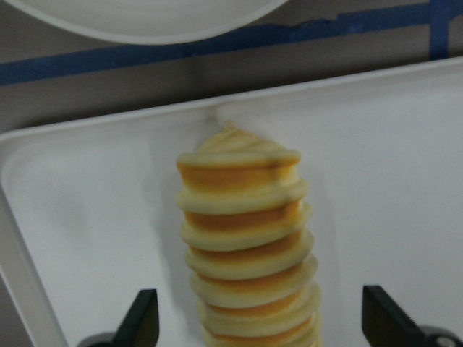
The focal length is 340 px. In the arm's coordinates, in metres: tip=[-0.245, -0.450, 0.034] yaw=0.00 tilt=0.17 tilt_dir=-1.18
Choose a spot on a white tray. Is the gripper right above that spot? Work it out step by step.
White tray: at (90, 218)
Spot straight below the gripper: (257, 294)
Offset right in the picture ≈ -0.088 m
Offset up in the picture ≈ 0.026 m
Picture right, in the arm's axes = (cos(yaw), sin(yaw)) = (cos(0.00), sin(0.00)) = (1.000, 0.000)
Picture up, in the arm's axes = (-sin(yaw), cos(yaw)) = (0.000, 1.000)
Move = offset right × picture right + offset up × picture up = -0.088 × (1.000, 0.000) + 0.026 × (0.000, 1.000) = (-0.088, 0.026) m
Goal = tip + move = (-0.245, -0.450) + (-0.088, 0.026) = (-0.333, -0.424) m
Length of the move = √((-0.088)² + 0.026²) = 0.092 m
Lined up (within 0.02 m)? 0.092 ≥ 0.02, so no
